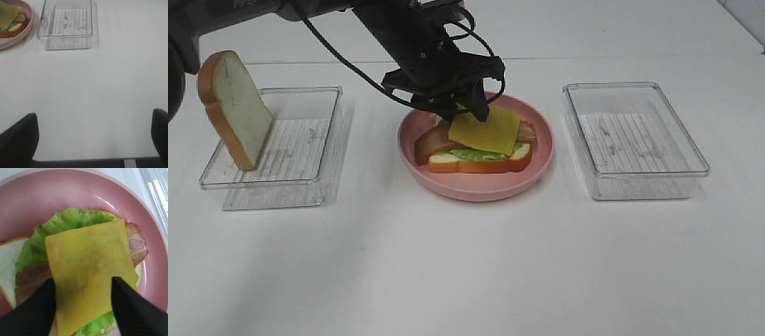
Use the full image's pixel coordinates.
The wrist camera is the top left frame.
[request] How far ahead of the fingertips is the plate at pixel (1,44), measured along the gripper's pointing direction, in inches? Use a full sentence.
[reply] The forward distance from the fingertips along the gripper's pointing direction to the plate at pixel (1,44) is 12.9 in.
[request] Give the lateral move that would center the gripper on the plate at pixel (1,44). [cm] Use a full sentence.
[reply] The lateral move that lines the hand up with the plate at pixel (1,44) is 21.2 cm to the left.
